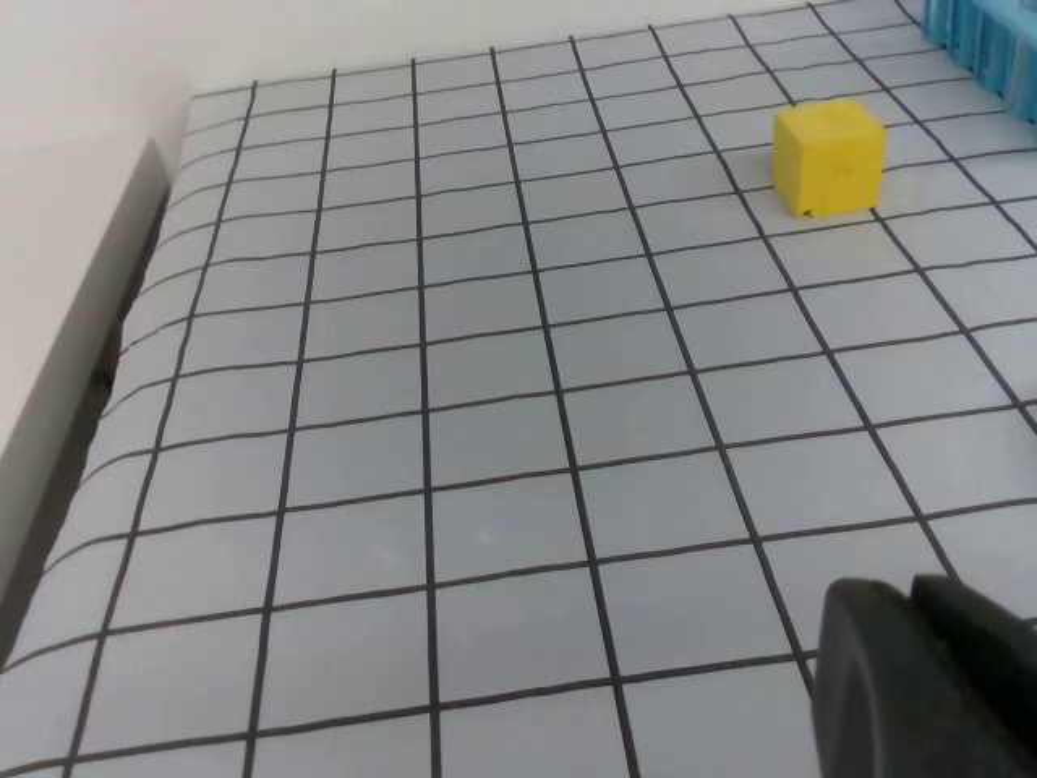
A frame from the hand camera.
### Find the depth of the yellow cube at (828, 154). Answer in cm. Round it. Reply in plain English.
The distance from the camera to the yellow cube at (828, 154) is 43 cm.

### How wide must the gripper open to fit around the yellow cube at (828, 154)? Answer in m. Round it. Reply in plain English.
In reality, the yellow cube at (828, 154) is 0.05 m wide.

